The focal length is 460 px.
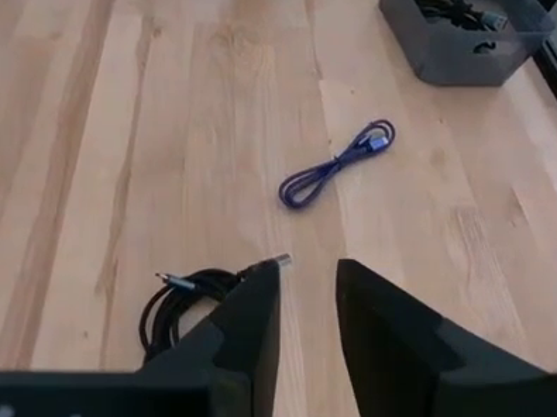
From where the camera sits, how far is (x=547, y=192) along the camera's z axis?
46.7 centimetres

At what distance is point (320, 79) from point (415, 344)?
46.3cm

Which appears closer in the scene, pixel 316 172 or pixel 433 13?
pixel 316 172

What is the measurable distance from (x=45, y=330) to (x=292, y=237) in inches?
7.71

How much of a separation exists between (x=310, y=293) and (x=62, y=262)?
7.42 inches

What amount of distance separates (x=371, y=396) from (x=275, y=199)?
0.321m

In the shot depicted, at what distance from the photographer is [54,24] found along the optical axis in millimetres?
472

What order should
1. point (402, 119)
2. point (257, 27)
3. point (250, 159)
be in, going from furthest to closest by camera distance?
point (257, 27) → point (402, 119) → point (250, 159)

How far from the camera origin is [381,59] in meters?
0.537

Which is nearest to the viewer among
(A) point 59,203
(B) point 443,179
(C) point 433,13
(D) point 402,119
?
(A) point 59,203

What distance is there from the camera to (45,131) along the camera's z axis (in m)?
0.396

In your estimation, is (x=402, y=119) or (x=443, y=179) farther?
(x=402, y=119)

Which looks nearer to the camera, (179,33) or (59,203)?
(59,203)

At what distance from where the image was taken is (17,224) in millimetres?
344

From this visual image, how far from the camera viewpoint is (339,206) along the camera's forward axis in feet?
1.344

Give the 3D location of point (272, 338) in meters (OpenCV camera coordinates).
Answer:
(-0.001, 0.023, 0.082)

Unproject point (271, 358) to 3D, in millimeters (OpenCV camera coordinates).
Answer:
(-1, 27, 82)

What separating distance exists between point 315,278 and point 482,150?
0.248 meters

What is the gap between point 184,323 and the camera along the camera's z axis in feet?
1.067

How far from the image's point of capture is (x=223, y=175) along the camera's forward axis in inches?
15.95

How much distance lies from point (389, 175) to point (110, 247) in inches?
10.25

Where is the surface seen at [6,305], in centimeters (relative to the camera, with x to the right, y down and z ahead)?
(-18.9, 6.7, 31.0)

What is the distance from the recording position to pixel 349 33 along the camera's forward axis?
1.823 ft
